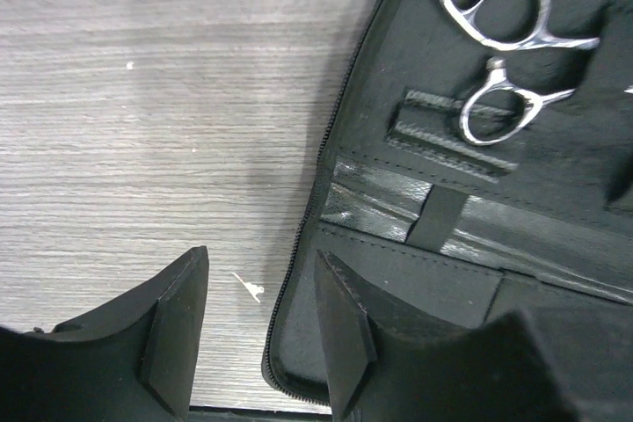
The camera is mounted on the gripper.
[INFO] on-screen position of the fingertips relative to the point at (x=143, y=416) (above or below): above
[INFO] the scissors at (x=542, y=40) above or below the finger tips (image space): above
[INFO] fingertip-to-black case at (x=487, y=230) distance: 116 mm
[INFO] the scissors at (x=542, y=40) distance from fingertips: 134 mm
